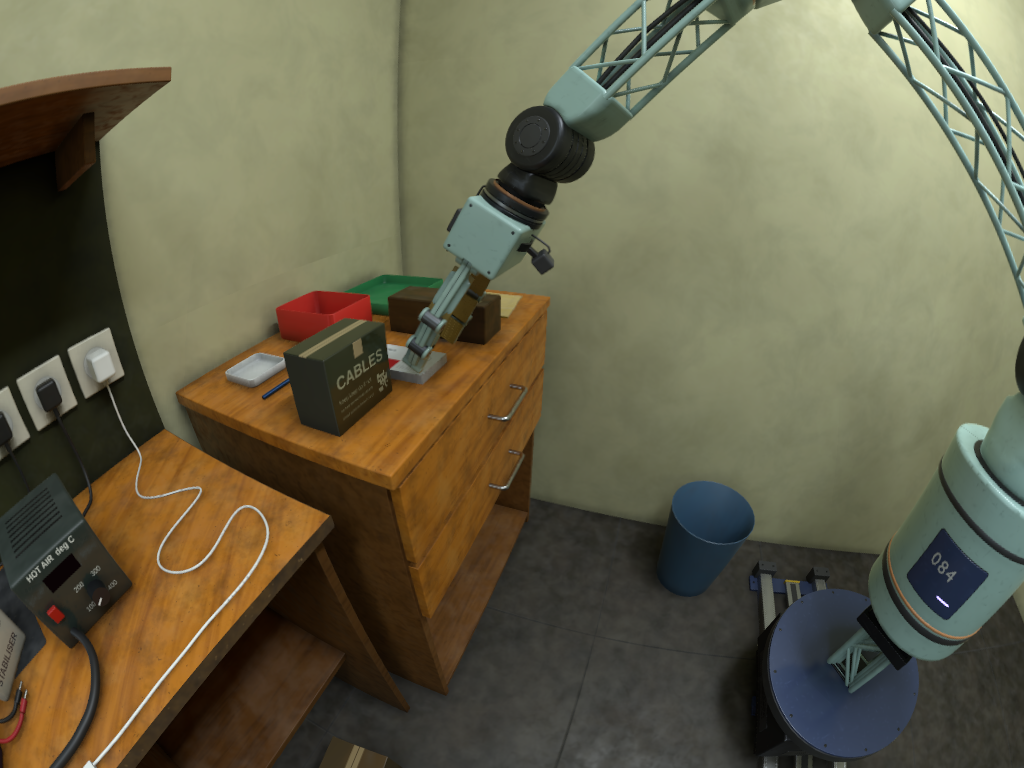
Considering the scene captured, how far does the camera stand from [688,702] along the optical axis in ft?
2.64

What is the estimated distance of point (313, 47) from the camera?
0.65 metres

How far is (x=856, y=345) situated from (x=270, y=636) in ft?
5.33

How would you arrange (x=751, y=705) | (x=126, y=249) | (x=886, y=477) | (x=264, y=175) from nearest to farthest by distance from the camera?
(x=126, y=249), (x=264, y=175), (x=751, y=705), (x=886, y=477)

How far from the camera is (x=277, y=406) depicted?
562 mm

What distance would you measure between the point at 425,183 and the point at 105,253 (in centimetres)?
88.6

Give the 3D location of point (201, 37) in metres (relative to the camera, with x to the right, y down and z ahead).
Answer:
(-0.552, -0.616, 0.404)

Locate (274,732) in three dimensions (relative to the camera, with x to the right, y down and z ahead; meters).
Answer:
(-0.432, 0.634, 0.481)

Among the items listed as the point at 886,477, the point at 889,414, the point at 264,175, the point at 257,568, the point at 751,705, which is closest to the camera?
the point at 257,568

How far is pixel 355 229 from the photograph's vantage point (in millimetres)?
1003

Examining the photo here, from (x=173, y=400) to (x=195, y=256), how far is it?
265 millimetres

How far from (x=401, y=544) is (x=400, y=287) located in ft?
2.49

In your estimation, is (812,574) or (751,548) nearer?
(812,574)

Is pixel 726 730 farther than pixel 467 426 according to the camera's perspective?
Yes

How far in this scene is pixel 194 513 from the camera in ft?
1.35

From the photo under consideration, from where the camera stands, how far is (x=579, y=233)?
3.409 ft

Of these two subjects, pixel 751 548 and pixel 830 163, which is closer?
pixel 830 163

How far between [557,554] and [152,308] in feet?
4.22

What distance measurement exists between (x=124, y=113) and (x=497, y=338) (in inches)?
28.67

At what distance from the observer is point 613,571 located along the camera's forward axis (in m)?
1.22

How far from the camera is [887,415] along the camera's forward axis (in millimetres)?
922

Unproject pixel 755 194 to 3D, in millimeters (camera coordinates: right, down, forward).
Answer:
(601, -468, 834)

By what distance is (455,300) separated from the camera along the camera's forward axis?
1.740ft
